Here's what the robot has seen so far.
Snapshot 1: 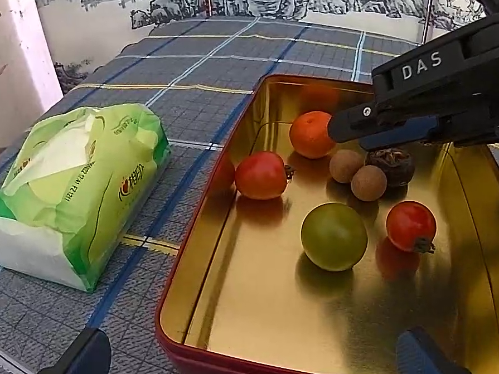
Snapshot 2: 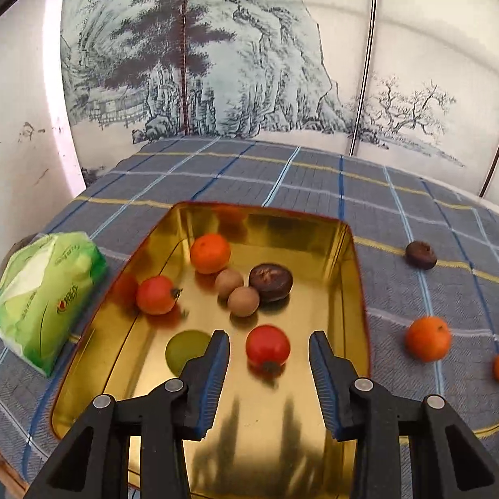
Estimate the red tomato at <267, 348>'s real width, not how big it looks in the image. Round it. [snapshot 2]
About 3 cm, judging by the image.
